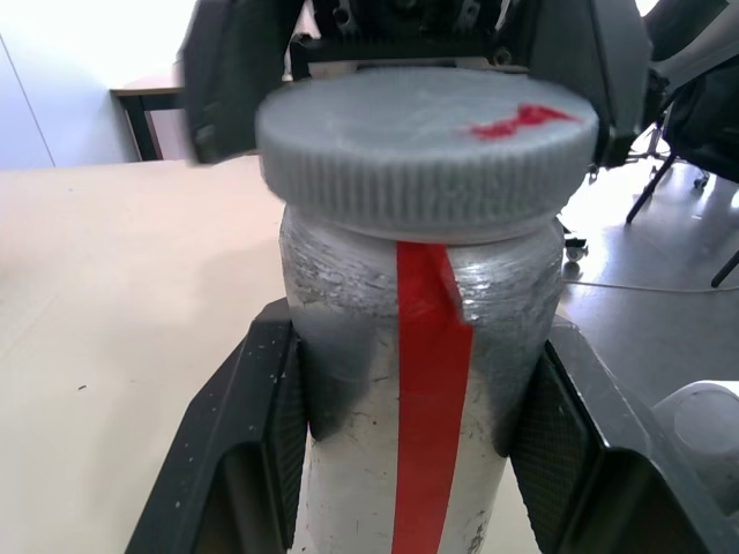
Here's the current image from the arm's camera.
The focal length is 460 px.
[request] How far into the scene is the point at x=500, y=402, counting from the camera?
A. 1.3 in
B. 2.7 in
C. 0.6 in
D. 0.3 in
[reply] B
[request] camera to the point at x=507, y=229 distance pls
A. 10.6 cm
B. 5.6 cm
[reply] B
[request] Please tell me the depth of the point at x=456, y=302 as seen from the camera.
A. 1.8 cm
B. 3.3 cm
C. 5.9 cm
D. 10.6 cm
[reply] C
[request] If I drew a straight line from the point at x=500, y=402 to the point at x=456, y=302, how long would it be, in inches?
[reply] 0.8 in
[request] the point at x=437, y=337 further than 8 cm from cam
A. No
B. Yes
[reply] A
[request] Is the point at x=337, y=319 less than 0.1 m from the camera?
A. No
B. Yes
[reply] B
